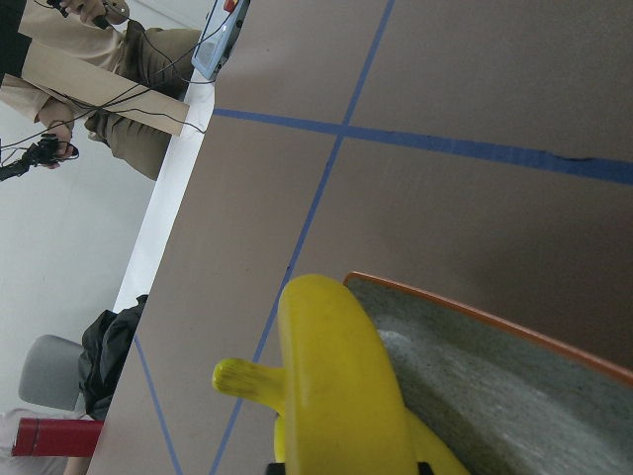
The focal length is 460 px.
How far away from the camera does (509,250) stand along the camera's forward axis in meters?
0.25

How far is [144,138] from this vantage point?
4.872 ft

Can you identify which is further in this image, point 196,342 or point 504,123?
point 196,342

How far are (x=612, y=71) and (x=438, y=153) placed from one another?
0.11 meters

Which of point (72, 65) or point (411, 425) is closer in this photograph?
point (411, 425)

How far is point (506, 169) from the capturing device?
26.4 cm

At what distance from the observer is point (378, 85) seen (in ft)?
1.27

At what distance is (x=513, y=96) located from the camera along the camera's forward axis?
0.893 feet

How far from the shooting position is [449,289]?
275mm

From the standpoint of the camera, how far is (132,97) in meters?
1.24

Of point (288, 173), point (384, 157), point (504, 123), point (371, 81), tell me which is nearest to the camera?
point (504, 123)

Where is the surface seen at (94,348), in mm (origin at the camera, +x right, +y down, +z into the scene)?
(-521, 257, 1076)

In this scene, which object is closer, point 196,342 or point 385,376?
point 385,376

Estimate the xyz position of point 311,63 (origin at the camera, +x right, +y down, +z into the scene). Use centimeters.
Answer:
(-0.6, -19.0, 49.8)

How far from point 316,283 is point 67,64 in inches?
48.52

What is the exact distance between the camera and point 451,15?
13.18 inches

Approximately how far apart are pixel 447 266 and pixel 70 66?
120.4 cm

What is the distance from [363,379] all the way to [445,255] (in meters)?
0.16

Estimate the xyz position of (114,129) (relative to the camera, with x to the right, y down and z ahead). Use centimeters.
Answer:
(-68.2, -37.2, 154.7)

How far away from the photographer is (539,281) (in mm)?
231

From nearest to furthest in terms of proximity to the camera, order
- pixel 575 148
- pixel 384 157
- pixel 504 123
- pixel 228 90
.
pixel 575 148, pixel 504 123, pixel 384 157, pixel 228 90

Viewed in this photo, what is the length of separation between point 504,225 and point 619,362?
8.9 cm

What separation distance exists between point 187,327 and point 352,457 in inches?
20.00
